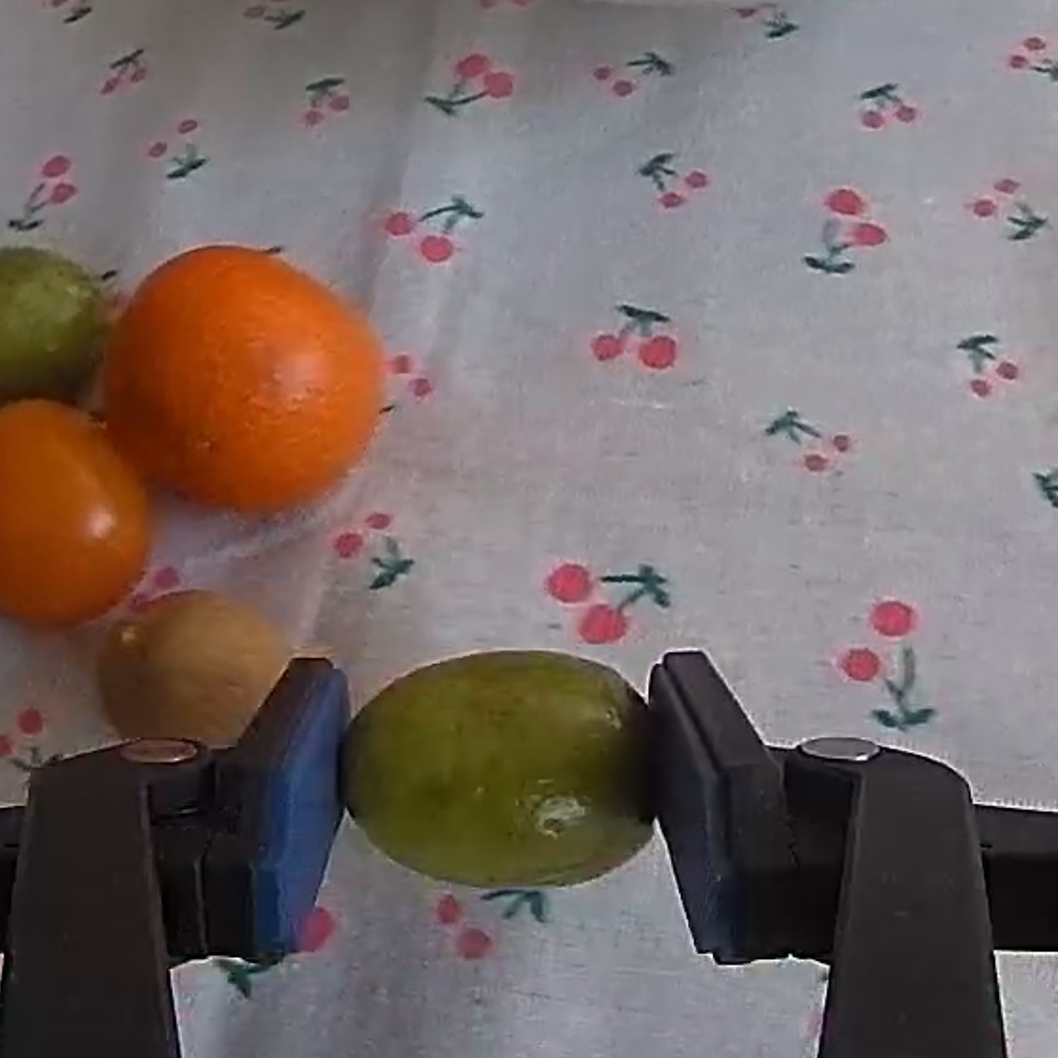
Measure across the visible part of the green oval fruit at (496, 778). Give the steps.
Physical size ≈ 2.3 cm
Edges: (491, 651), (502, 891)
Size in pixels = √((502 - 491)² + (891 - 651)²) = 240 px
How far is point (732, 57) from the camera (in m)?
0.267
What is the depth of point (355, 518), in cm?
21.8
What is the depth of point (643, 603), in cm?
20.3
